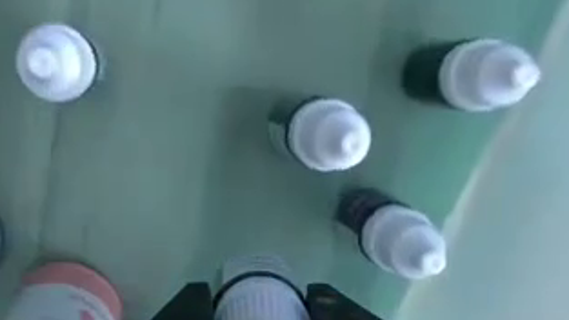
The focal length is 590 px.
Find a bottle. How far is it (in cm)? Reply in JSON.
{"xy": [400, 239], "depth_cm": 16.3}
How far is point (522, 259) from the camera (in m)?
0.203
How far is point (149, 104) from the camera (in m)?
0.180
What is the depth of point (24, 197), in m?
0.182
